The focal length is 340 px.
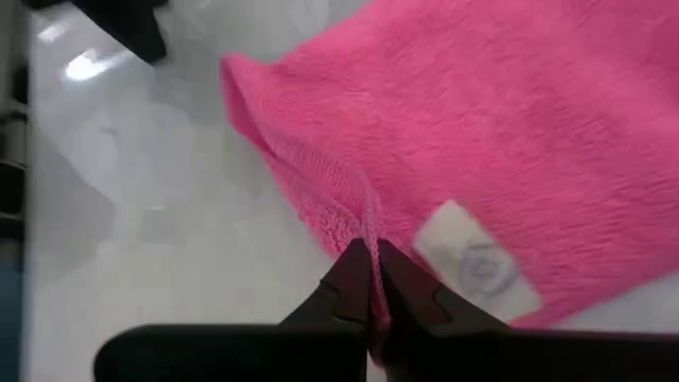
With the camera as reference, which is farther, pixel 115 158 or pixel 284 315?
pixel 115 158

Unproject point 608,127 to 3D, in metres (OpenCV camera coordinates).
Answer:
(0.091, -0.022, 0.116)

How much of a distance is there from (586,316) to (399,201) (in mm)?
70

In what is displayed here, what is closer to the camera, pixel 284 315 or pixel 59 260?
pixel 284 315

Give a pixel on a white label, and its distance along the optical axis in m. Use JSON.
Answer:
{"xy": [472, 260], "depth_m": 0.119}

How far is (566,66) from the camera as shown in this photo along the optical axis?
129mm

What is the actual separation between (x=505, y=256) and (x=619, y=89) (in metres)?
0.07

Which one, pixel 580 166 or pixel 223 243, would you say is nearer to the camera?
pixel 580 166

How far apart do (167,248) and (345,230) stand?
10.8 centimetres

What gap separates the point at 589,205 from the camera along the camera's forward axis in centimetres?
11.1

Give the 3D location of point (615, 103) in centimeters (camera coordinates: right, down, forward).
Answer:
(9.5, -3.1, 11.8)

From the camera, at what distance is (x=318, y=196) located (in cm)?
14.2

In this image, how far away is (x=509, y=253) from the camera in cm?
11.6

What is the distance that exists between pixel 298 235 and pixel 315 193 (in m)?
0.02

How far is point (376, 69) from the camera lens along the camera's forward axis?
16.0 cm

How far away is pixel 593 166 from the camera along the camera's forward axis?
115 mm

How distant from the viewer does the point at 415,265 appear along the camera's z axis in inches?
3.30

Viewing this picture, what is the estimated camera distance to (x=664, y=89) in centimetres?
11.4
